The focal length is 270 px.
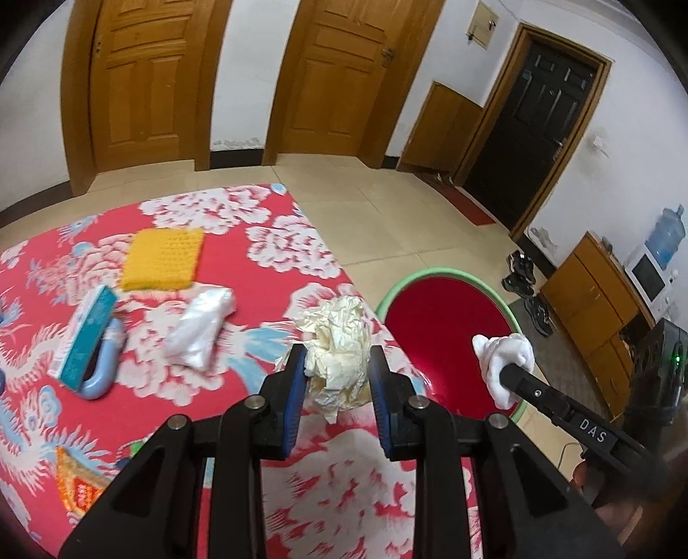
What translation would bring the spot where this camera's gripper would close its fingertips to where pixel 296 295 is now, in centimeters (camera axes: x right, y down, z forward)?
(-4.2, -2.5, 11.6)

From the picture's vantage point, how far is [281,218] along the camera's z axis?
0.322m

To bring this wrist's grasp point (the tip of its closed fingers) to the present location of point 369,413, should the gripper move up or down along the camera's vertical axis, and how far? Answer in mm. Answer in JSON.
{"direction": "down", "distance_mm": 64}

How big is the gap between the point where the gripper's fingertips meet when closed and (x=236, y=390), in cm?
9.6

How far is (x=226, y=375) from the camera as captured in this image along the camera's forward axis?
177 mm

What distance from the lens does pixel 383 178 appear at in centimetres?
191.5

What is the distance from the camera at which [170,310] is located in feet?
0.642

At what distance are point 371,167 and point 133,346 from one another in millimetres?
2151

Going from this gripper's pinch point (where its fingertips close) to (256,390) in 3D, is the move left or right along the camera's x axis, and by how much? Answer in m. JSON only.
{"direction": "left", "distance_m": 0.062}

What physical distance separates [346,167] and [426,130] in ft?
2.597

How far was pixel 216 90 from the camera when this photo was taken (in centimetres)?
104.0

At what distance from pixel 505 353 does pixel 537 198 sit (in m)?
2.273

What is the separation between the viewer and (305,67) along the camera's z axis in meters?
1.298

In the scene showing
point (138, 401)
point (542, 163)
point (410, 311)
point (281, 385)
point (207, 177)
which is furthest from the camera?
point (542, 163)

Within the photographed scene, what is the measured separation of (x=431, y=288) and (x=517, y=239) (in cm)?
214.3

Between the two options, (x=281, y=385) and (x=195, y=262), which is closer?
(x=281, y=385)

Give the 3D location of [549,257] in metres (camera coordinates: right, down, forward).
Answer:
(1.728, -0.228, 1.686)

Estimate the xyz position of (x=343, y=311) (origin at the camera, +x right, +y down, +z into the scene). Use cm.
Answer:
(0.1, 1.2, 11.7)

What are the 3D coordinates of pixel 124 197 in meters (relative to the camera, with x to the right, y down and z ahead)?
(-1.214, -0.490, 1.054)

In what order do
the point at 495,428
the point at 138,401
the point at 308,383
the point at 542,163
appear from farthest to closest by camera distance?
the point at 542,163, the point at 138,401, the point at 308,383, the point at 495,428

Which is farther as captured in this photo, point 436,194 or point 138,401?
point 436,194

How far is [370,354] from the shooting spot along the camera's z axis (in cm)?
11.4

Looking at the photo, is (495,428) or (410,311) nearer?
(495,428)

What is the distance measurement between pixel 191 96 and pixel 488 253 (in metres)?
2.202

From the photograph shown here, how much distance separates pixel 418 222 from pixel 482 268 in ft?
1.628

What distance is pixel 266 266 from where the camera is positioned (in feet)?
0.856

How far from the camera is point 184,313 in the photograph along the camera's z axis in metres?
0.172
